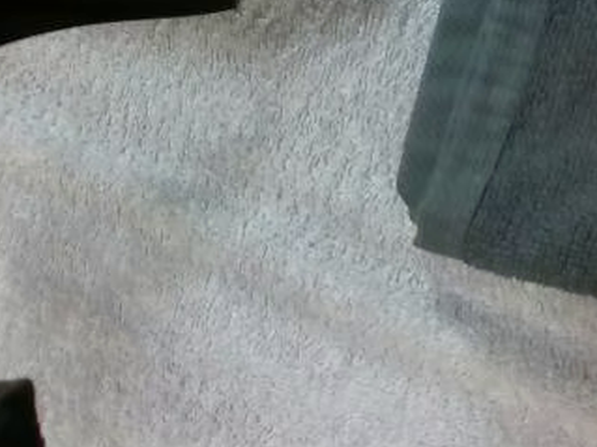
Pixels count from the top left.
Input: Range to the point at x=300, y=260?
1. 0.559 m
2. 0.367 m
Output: 2.
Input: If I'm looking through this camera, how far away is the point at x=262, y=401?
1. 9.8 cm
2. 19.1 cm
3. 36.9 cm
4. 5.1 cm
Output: 3.
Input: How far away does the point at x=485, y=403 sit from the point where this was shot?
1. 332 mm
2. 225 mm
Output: 1.
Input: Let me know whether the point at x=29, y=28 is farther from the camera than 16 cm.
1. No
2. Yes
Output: 2.
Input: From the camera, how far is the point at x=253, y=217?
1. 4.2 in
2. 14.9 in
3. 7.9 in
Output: 2.
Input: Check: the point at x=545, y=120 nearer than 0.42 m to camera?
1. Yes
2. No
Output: 1.
